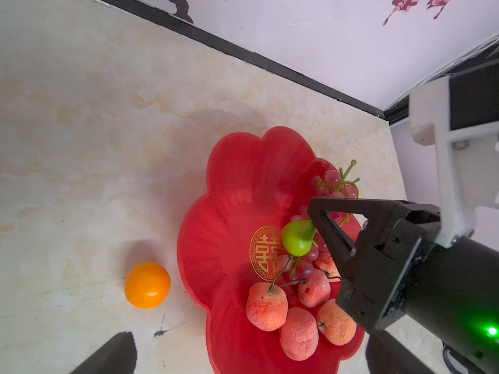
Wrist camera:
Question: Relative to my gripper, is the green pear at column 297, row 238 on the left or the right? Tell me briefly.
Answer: Going by the photo, right.

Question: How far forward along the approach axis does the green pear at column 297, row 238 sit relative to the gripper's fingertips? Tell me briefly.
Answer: 13.2 centimetres or so.

